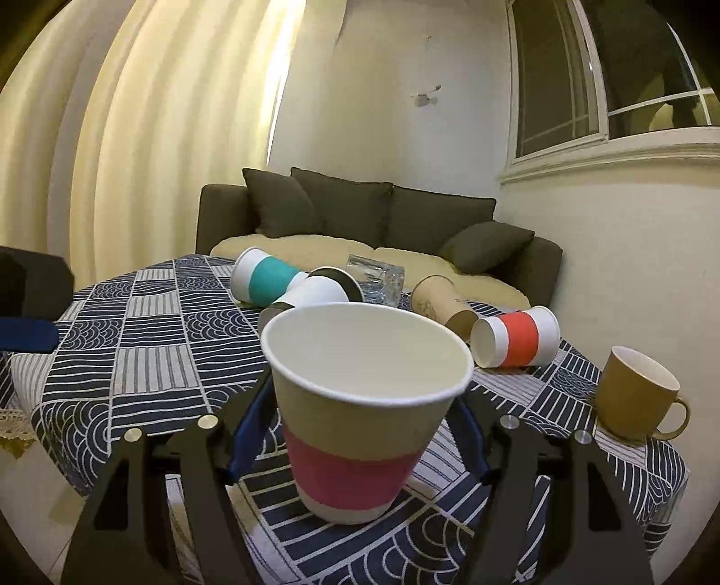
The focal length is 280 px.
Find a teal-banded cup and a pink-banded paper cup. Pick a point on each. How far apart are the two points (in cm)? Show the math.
Teal-banded cup: at (261, 277), depth ≈ 31.0 cm
Pink-banded paper cup: at (523, 338), depth ≈ 25.2 cm
Offset across the image ≈ 29.5 cm
Depth offset = 31.0 − 25.2 = 5.8 cm
Straight-line distance = √(offset across the image² + depth offset²) = √(29.5² + 5.8²) = 30.1 cm
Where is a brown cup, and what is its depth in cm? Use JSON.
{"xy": [436, 299], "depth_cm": 32.9}
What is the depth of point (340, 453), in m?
0.075
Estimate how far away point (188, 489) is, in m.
0.045
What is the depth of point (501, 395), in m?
0.224
